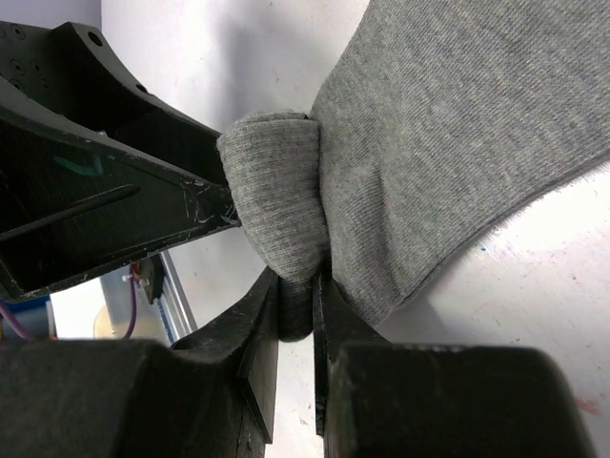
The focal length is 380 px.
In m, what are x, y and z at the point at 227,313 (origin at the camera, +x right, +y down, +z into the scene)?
(-0.022, 0.022, 0.095)

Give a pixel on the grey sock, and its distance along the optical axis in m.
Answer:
(458,123), 0.099 m

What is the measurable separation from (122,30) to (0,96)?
333 mm

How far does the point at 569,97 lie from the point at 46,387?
100 mm

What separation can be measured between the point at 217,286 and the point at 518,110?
0.759 feet

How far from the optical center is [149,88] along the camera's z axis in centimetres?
34.0

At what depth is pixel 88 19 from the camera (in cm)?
48.5

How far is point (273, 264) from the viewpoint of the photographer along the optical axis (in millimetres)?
131

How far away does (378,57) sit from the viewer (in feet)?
0.380

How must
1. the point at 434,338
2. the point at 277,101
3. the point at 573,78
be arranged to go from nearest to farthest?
the point at 573,78 < the point at 434,338 < the point at 277,101

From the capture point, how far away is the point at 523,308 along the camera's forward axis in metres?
0.095

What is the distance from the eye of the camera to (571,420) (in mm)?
29

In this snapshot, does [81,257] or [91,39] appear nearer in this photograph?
[81,257]

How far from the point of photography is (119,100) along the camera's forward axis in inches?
7.03

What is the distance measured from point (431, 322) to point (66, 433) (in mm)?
108

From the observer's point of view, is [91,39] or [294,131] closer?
[294,131]

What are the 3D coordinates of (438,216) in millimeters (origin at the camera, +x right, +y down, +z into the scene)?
(36, -3, 107)

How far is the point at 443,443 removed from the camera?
0.094 ft
